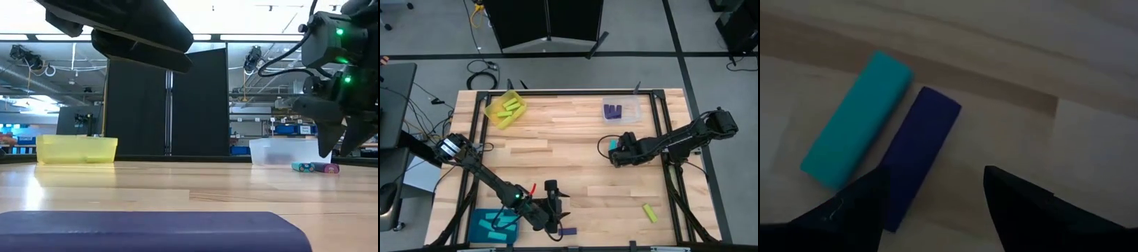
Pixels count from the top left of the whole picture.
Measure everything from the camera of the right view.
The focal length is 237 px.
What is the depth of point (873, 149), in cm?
13.6
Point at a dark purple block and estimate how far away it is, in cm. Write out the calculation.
Pixel: (917, 156)
Edge pixels: (888, 147), (929, 170)
Apparent span = √((929 - 888)² + (170 - 147)²) = 47 px
True span ≈ 2.4 cm
Distance = focal length × true span / apparent span = 237 × 2.4 / 47 = 12.1 cm
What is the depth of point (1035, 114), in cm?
13.8
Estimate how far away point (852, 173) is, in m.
0.125
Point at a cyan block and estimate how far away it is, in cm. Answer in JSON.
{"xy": [858, 119], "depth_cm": 12.3}
